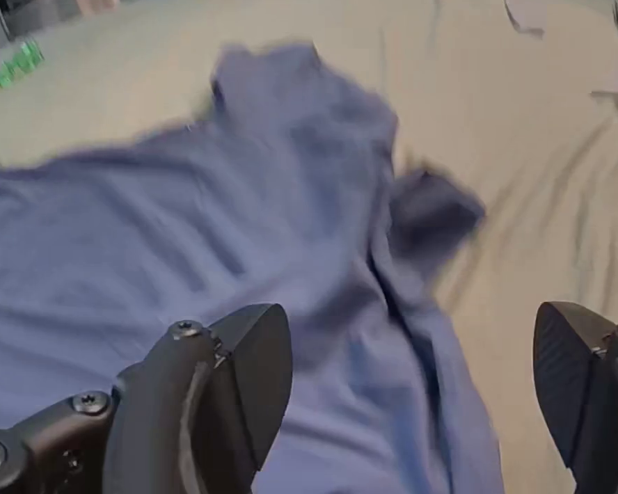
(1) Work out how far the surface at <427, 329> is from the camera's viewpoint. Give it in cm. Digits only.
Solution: 21.9
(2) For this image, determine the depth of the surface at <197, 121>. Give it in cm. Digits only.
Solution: 42.9
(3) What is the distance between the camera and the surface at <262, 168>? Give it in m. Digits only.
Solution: 0.342
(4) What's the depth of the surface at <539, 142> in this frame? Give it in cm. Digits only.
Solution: 30.6
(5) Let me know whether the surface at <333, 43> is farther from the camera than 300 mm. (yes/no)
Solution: yes
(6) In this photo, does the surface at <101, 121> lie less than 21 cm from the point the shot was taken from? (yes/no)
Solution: no
